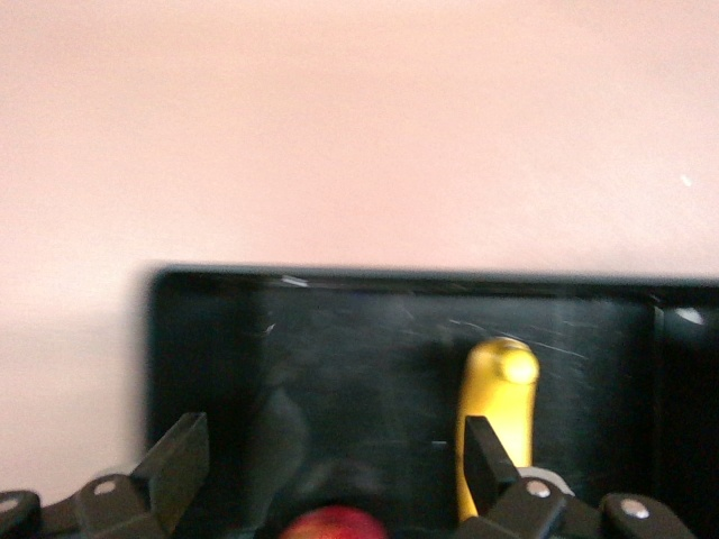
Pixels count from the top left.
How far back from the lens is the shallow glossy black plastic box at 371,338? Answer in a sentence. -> The camera's distance to the shallow glossy black plastic box at 371,338 comes out to 29.3 cm.
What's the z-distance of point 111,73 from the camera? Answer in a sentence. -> Point 111,73 is at a depth of 29.7 cm.
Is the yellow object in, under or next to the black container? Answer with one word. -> In
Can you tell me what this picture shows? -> A blurry close view of a black tray on a pale pinkish surface, holding a long yellow object and a rounded red one, with dark gripper fingers at the bottom edge.
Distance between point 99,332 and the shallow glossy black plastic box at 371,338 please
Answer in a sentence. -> Taking depth into account, point 99,332 and the shallow glossy black plastic box at 371,338 are 18.6 cm apart.
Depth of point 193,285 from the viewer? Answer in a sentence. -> In camera coordinates, point 193,285 has a depth of 25.6 cm.
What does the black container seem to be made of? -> Shiny plastic
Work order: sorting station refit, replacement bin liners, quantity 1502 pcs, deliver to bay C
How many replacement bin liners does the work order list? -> 1502 pcs
